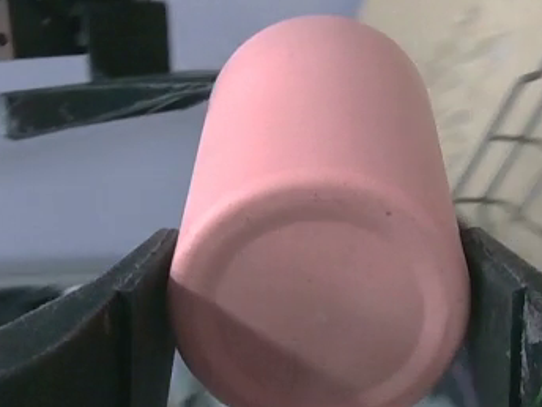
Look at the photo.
Looking through the camera, point (189, 321) is about 0.123 m away.
The range from the camera to point (366, 393) is 0.125 m.
Looking at point (410, 183) and point (153, 229), what sits nearer the lens is point (410, 183).
Of point (508, 32) and point (380, 250), the shallower in depth is point (380, 250).
